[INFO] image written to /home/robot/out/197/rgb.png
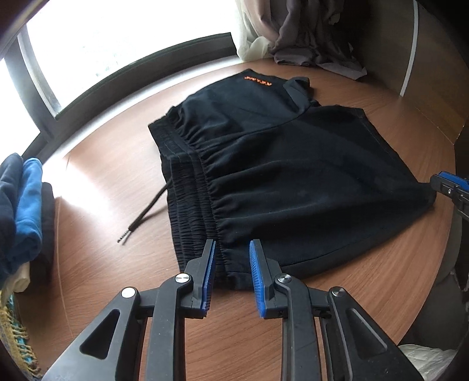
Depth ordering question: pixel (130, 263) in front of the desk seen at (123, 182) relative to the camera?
Yes
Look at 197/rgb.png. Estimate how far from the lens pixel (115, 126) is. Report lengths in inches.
Approx. 12.8 inches
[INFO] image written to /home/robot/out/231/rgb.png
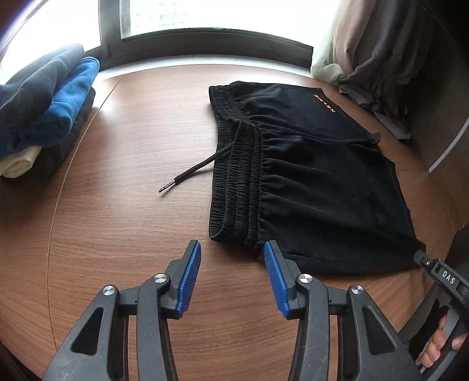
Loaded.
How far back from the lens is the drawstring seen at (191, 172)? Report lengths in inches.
Approx. 7.0 inches
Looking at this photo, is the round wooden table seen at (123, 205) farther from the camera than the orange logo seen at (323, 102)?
No
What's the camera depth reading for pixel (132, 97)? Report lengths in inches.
Approx. 10.1 inches
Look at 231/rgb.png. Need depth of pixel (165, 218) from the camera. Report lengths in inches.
Approx. 5.9 inches
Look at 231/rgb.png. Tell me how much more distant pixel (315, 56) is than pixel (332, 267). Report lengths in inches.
Approx. 10.4 inches
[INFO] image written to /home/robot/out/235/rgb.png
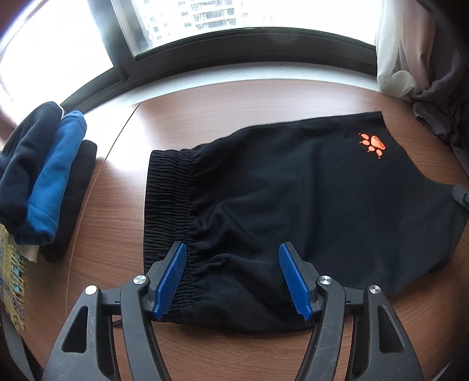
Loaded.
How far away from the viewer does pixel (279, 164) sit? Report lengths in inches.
Approx. 6.9 inches
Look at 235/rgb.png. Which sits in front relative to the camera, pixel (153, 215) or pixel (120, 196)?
Pixel (153, 215)
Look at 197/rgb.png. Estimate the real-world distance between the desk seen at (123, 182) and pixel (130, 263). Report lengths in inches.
Approx. 4.7 inches
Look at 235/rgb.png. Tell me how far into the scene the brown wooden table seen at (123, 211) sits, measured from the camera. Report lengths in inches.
Approx. 7.5 inches
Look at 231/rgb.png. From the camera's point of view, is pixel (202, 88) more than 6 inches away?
Yes
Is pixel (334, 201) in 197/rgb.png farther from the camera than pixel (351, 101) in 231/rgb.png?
No
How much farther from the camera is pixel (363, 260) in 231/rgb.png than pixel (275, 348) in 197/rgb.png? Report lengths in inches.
1.7 inches
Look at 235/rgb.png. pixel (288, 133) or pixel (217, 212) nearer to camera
Pixel (217, 212)
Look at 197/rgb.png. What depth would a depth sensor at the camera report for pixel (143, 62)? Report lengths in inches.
Approx. 14.9 inches
